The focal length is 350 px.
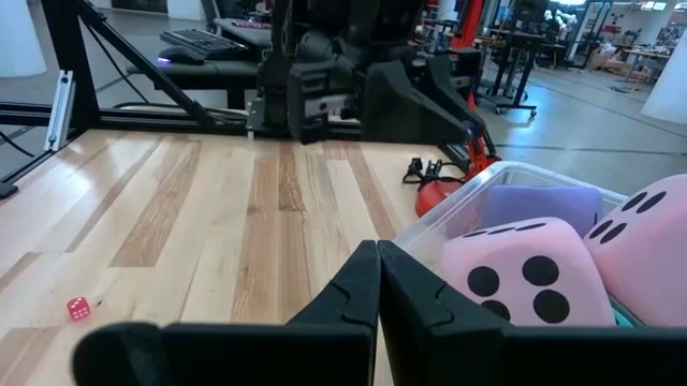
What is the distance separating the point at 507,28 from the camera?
4.33 m

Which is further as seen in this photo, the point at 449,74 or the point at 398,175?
the point at 398,175

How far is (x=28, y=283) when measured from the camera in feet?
1.10

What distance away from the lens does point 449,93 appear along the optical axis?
25.5 centimetres

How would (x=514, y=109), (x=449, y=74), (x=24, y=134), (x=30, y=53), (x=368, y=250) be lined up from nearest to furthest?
(x=368, y=250) → (x=449, y=74) → (x=24, y=134) → (x=30, y=53) → (x=514, y=109)

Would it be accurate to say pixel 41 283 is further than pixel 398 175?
No

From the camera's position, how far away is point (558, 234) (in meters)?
0.19

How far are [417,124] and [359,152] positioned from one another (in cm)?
47.5

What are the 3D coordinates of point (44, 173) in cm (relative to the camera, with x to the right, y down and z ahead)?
(-44.6, -3.2, 51.5)

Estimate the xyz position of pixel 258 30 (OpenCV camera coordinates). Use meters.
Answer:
(-0.297, -0.567, 1.201)

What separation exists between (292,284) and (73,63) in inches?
23.26

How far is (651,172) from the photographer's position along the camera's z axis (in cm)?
314.1

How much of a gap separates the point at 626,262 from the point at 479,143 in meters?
0.36

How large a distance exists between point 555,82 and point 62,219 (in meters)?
6.73

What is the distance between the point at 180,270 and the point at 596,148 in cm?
424.9

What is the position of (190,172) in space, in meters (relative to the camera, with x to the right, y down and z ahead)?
(-0.251, -0.037, 0.569)

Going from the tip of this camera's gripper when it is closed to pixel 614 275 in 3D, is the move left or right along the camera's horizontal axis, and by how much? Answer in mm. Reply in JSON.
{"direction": "right", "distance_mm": 134}

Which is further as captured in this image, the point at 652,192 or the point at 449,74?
the point at 449,74

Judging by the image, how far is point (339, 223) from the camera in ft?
1.59

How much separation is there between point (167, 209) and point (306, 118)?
1.044 ft

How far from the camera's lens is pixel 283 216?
0.49 meters

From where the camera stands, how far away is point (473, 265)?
0.642ft

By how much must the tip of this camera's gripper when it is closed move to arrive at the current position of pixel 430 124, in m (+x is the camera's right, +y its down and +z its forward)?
(0.048, -0.066, 0.128)

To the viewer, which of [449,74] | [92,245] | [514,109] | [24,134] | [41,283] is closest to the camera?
[449,74]

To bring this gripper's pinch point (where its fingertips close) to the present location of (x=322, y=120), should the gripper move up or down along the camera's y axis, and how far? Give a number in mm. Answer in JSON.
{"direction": "up", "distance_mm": 73}

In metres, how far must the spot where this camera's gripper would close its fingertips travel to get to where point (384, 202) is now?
0.44

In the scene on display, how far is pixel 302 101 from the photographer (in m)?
0.23
